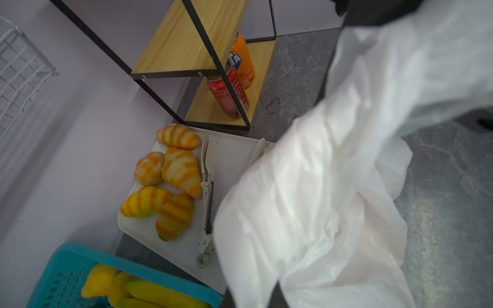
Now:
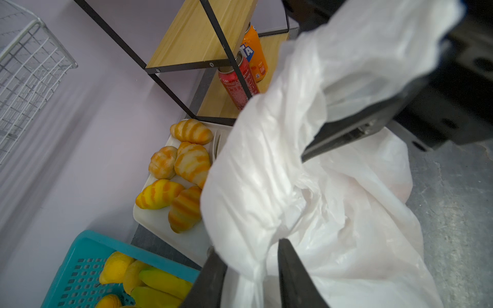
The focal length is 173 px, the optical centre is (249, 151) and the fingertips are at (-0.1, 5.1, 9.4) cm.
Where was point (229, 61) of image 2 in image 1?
[218, 71]
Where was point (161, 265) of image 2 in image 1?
[149, 275]
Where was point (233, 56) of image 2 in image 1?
[221, 66]
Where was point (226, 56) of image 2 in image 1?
[215, 66]
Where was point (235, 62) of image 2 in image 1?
[223, 72]
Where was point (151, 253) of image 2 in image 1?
[137, 264]
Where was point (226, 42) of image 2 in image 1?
[214, 53]
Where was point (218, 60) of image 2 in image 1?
[207, 69]
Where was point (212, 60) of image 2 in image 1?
[200, 69]
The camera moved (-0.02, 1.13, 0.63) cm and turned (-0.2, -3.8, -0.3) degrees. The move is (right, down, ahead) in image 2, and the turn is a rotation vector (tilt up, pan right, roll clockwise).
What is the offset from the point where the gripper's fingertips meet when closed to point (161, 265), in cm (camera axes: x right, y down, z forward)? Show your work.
Match in image 1: (149, 275)
Lens distortion: small
With the camera's turn undone = (149, 275) rotated by (0.2, 3.8, 0.3) degrees = (163, 269)
Disparity in y = 269 − 265 = 4 px, too small to triangulate
Depth ≈ 24.2 cm
Right of the camera ≈ -12.3 cm
Down from the camera ≈ 14.9 cm
Offset = (right, down, depth) − fingertips = (-12.3, 14.9, 24.2) − (-0.1, 5.1, 9.4) = (-12.2, 9.8, 14.8) cm
If I closed now, would that point be between the fingertips? no
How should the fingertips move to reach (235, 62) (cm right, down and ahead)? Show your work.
Match in image 1: (223, 72)
Lens distortion: small, but non-square pixels can throw off triangulation
Depth ≈ 26.8 cm
Right of the camera ≈ -2.2 cm
Down from the camera ≈ -12.8 cm
Offset = (right, down, depth) − fingertips = (-2.2, -12.8, 26.8) − (-0.1, 5.1, 9.4) = (-2.1, -17.9, 17.4) cm
If I closed now, would that point be between the fingertips? no
